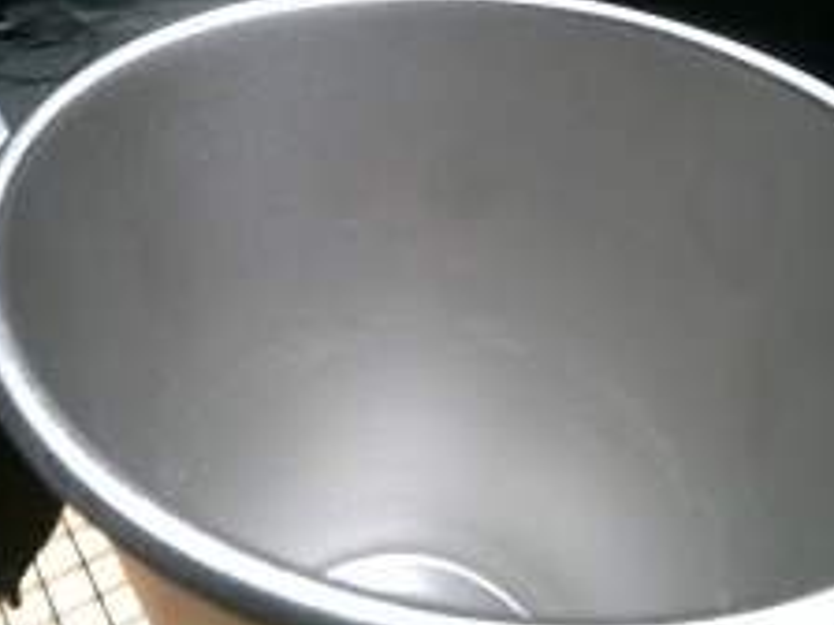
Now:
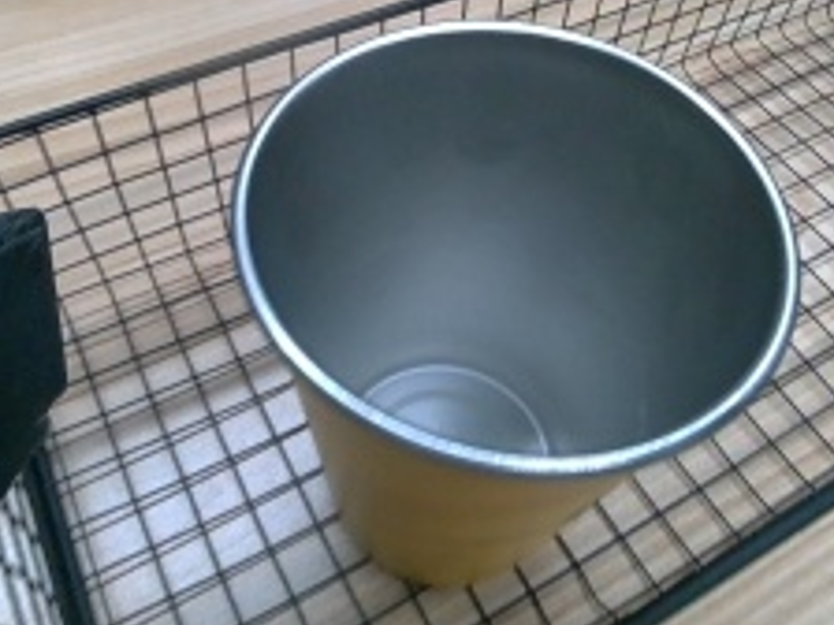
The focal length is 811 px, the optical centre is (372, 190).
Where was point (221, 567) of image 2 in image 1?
out of view
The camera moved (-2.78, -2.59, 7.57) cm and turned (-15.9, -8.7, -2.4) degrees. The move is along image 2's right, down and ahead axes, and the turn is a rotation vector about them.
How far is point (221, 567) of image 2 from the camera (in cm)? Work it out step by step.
Same point in image 1: out of view, so can't triangulate
Estimated depth ≈ 19.5 cm
